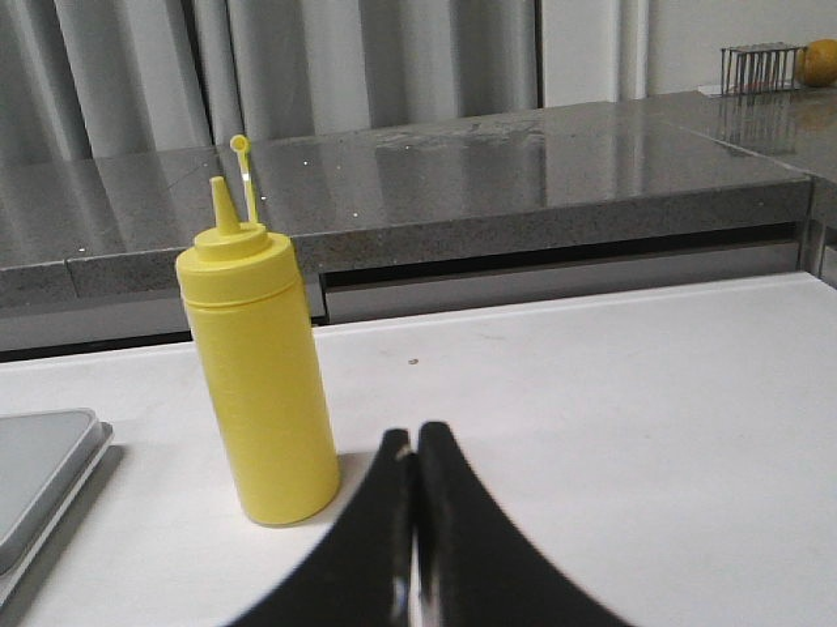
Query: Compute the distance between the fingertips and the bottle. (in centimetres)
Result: 23 cm
